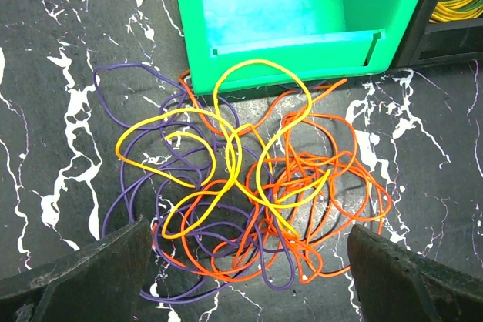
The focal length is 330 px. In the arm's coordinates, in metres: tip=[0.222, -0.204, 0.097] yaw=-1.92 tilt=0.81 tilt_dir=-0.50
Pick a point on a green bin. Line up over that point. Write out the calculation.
Green bin: at (331, 38)
Spot straight below the gripper: (230, 205)
Offset right in the image: about 0.052 m
Offset up in the image: about 0.098 m
Image right, in the arm's axes = (cos(yaw), sin(yaw)) = (cos(-1.92), sin(-1.92)) = (-0.342, -0.940)
Image up, in the arm's axes = (-sin(yaw), cos(yaw)) = (0.940, -0.342)
Move = offset right * image right + offset up * image up = 0.052 * (-0.342, -0.940) + 0.098 * (0.940, -0.342) = (0.074, -0.082) m
Target = tip + move = (0.222, -0.204) + (0.074, -0.082) = (0.296, -0.286) m
Distance to move = sqrt(0.074^2 + (-0.082)^2) = 0.110 m
Lined up before moving (within 0.02 m)? 0.110 >= 0.02, so no
